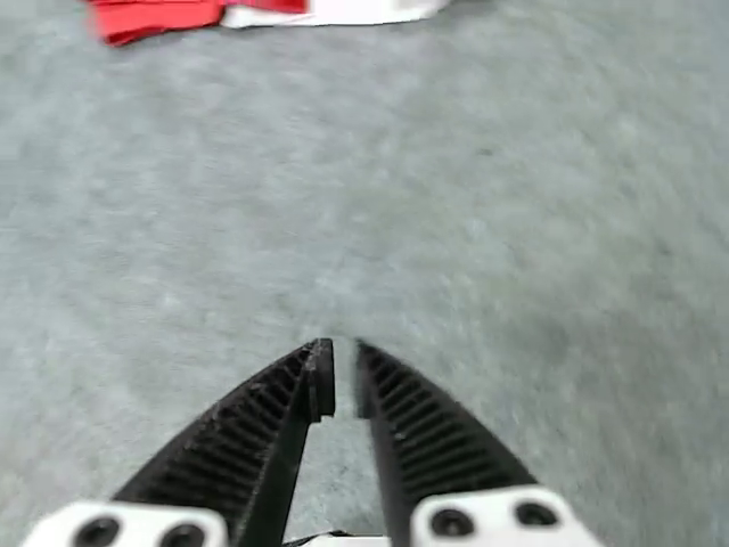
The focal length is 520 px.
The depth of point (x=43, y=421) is 28.3cm.
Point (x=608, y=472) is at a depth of 26.0cm.
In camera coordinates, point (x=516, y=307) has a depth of 26.9cm.
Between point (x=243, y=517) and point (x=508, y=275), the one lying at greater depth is point (x=508, y=275).
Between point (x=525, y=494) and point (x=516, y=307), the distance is 19.9cm.
